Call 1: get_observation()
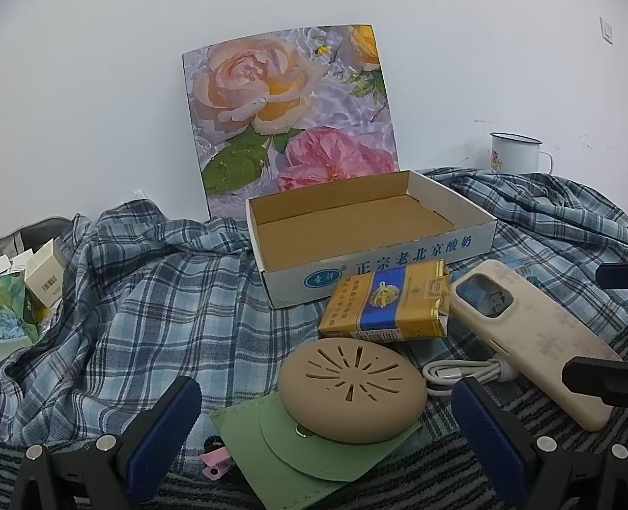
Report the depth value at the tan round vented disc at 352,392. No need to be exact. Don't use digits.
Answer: one hundred forty-one millimetres
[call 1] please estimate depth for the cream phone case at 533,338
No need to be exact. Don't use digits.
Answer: one hundred forty-eight millimetres
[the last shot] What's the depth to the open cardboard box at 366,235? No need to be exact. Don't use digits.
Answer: three hundred forty-seven millimetres
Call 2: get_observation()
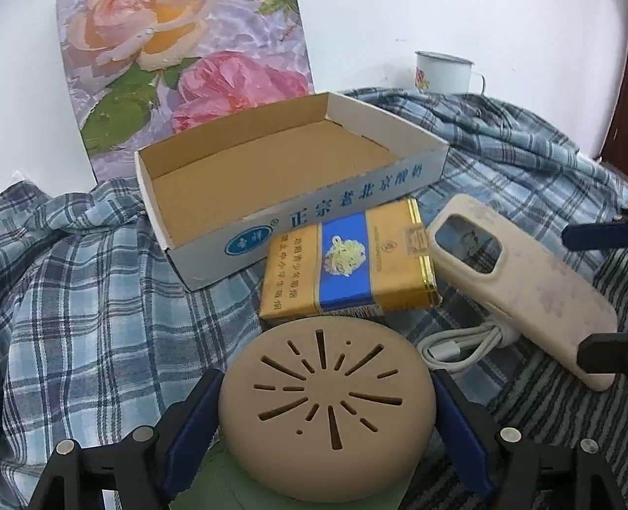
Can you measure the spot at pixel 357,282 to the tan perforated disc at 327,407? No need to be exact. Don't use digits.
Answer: fifty-nine millimetres
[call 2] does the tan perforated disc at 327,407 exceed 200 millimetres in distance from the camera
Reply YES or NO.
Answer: NO
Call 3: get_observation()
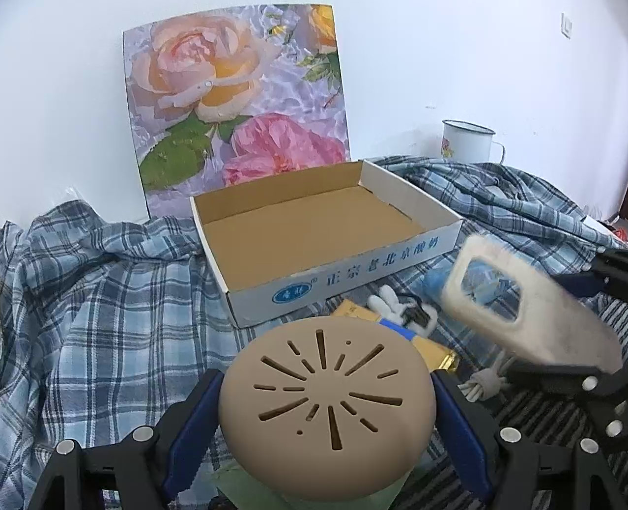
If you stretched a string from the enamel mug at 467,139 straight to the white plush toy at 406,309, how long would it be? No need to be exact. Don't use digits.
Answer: four hundred fourteen millimetres
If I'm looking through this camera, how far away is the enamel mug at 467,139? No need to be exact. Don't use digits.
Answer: four hundred sixty-five millimetres
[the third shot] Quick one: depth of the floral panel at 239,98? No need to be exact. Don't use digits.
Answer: three hundred fifty-six millimetres
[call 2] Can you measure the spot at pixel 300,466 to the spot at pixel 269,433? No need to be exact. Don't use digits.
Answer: fifteen millimetres
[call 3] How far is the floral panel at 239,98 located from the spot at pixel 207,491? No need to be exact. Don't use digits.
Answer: four hundred fourteen millimetres
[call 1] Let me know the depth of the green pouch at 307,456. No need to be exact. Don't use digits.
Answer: one hundred fifteen millimetres
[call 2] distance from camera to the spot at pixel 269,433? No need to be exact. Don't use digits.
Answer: eighty-two millimetres
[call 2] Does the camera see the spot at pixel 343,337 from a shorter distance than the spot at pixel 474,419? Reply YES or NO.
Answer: NO
